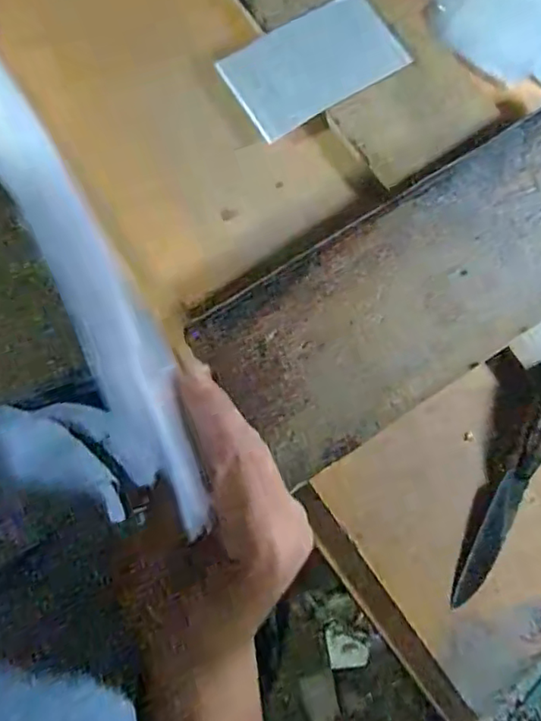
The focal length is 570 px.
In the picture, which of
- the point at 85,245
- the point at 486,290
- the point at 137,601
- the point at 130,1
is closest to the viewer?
the point at 85,245

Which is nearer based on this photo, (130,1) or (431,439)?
(431,439)

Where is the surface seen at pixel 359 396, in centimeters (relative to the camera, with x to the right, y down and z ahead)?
(8.5, 3.0, 51.9)

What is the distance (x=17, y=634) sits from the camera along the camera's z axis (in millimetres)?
264

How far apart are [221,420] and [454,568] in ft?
1.222

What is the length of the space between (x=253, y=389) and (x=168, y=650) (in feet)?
0.862

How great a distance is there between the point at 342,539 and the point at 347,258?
0.261 m

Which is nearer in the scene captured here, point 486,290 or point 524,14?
point 486,290

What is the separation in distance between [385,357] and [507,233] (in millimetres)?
170

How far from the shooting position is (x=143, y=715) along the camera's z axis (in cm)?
28.1

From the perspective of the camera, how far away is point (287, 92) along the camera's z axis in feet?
1.893

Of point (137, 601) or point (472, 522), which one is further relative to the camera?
point (472, 522)

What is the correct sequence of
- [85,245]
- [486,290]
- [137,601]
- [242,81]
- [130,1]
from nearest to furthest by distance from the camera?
[85,245], [137,601], [486,290], [242,81], [130,1]

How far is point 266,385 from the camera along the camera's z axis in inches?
20.76

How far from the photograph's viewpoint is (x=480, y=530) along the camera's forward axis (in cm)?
51.9

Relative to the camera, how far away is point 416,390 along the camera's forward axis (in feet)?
1.677

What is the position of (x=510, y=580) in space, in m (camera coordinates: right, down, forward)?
(0.220, 0.197, 0.513)

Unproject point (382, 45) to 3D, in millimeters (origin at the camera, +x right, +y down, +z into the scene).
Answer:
(121, -340, 569)

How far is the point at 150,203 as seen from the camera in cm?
58.1

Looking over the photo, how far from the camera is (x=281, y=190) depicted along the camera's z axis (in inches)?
22.99

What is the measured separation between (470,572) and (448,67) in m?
0.529

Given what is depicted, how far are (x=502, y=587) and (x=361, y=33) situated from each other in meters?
0.569

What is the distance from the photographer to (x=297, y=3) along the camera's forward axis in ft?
1.970
